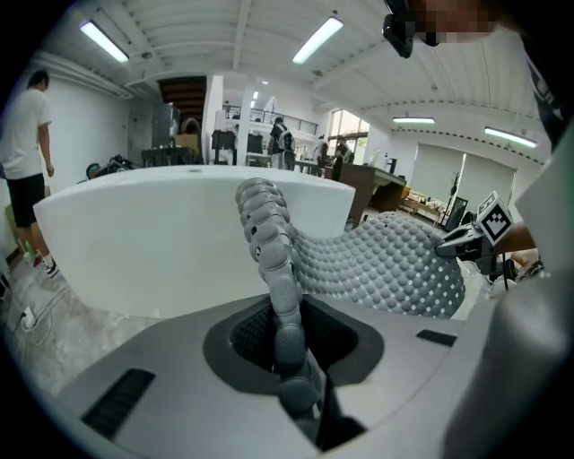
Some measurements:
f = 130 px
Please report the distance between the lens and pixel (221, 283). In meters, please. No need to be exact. 0.42 m.
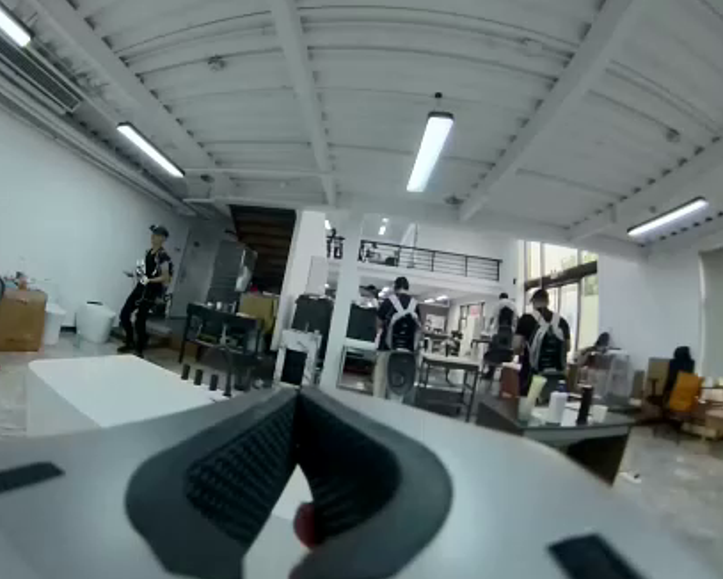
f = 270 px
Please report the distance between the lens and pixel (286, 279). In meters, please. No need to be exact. 3.89 m.
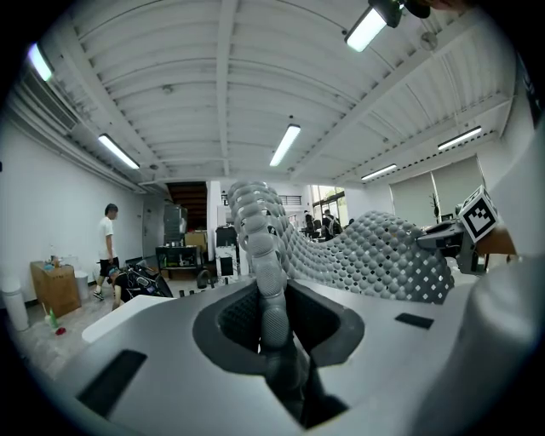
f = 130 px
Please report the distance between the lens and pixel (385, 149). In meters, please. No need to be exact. 2.42 m.
